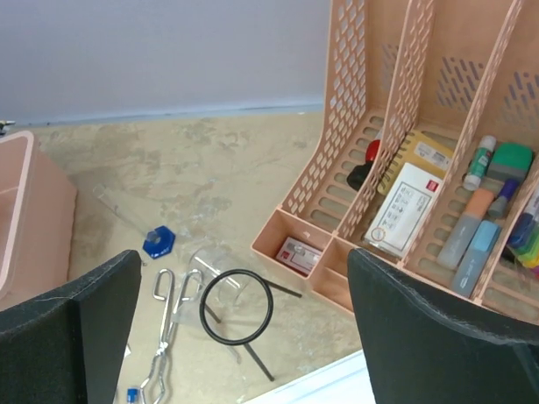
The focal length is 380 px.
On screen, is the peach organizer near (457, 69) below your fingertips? No.
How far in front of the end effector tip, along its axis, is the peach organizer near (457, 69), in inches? 13.6 in.
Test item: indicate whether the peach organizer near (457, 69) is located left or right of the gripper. Right.
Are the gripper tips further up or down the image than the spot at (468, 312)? Up.
